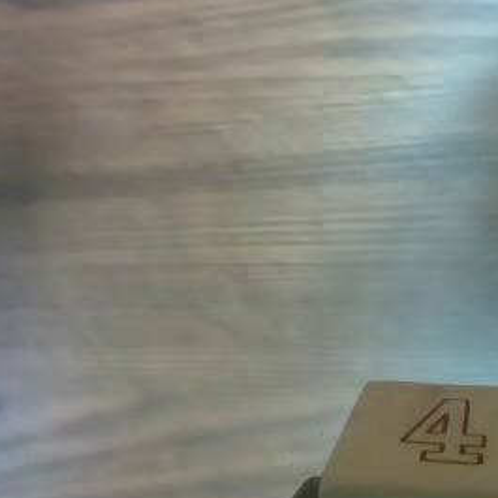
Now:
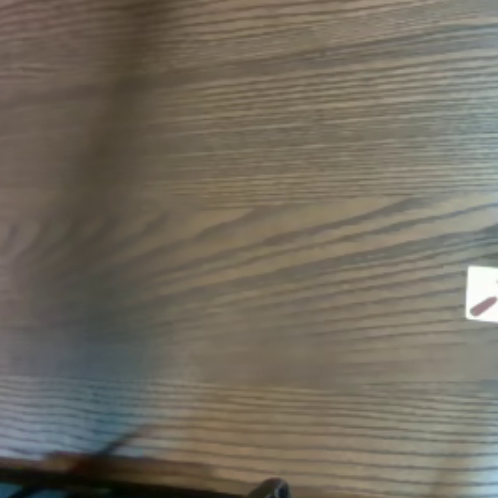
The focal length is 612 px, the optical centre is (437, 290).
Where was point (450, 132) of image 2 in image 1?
[462, 306]
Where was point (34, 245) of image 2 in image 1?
out of view
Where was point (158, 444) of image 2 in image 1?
out of view
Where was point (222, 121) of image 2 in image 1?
[77, 270]
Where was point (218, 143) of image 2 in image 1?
[76, 303]
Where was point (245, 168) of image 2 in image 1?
[124, 342]
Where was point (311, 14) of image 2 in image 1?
[212, 106]
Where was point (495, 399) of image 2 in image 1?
out of view
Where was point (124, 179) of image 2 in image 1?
out of view
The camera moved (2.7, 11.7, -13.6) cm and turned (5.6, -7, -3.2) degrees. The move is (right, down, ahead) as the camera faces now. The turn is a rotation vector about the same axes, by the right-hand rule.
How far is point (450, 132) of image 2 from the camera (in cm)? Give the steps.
Same point in image 1: (462, 306)
Lens distortion: small
With the camera's turn undone = (462, 306) rotated by (-5.6, 7, 3.2) degrees = (535, 370)
Shift in y = 370 − 132 = 238 px
Pixels from centre = 370 − 290 = 80 px
Depth = (focal length × move down − pixels from centre × move ahead) ÷ shift = (612 × 11.7 − 80 × (-13.6)) ÷ 238 = (7160.4 − (-1088)) ÷ 238 = 8248.4 ÷ 238 = 34.7 cm
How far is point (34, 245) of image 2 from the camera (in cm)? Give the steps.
Same point in image 1: out of view, so can't triangulate
Depth ≈ 45.7 cm
